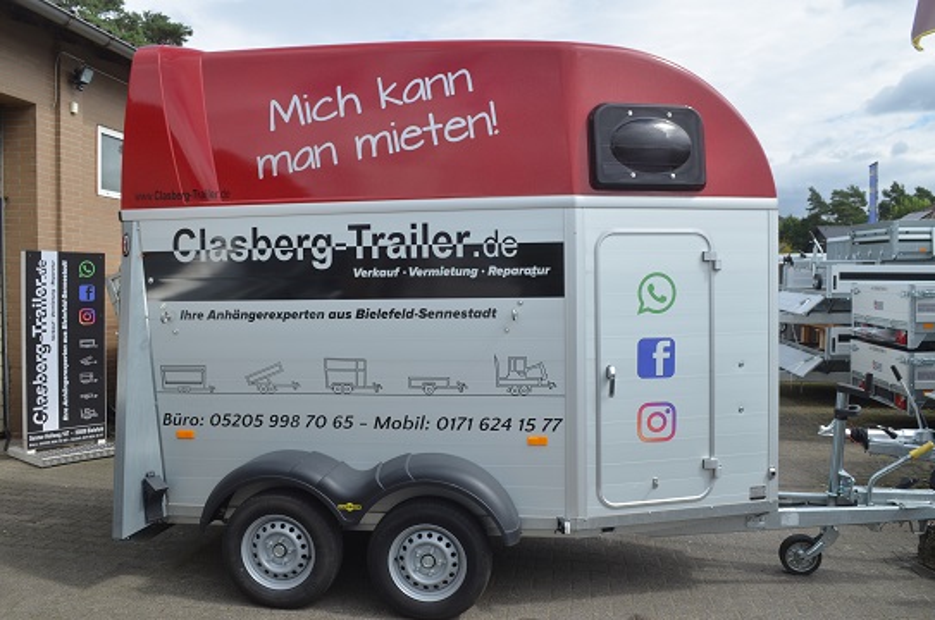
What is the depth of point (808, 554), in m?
4.25
